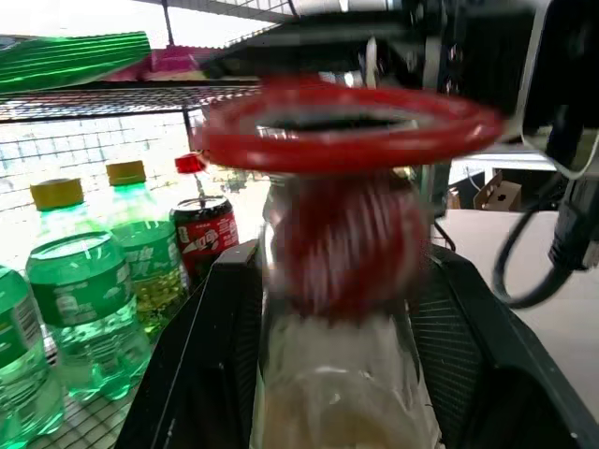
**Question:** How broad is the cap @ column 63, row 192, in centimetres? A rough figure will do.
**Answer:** 2

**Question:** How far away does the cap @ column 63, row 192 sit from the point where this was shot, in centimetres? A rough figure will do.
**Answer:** 24

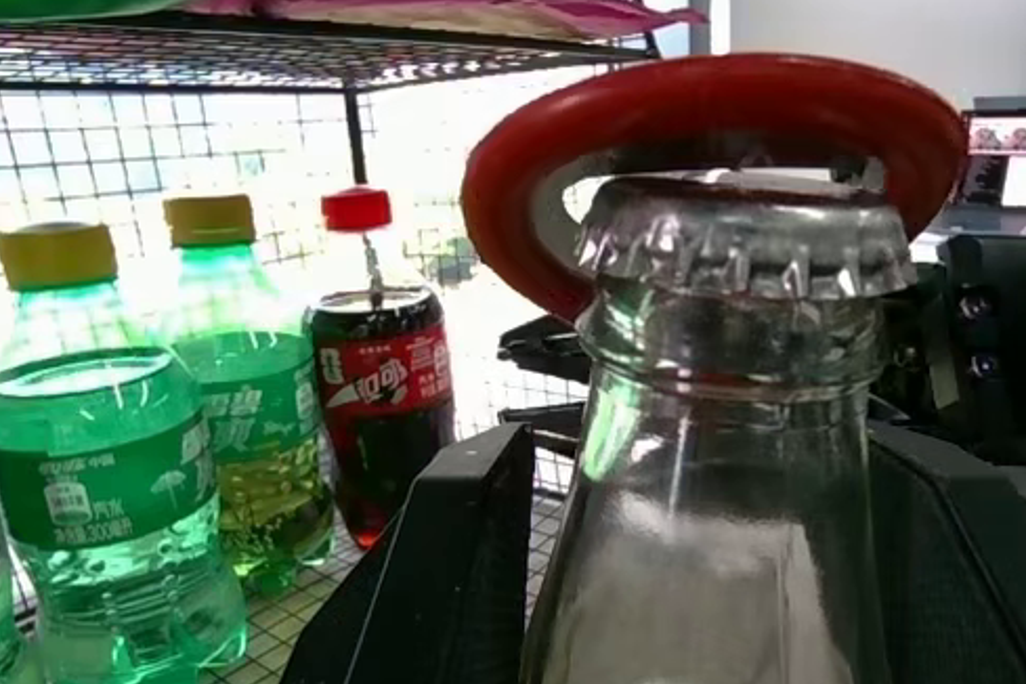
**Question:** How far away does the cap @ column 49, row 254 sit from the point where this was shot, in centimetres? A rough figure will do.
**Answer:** 24

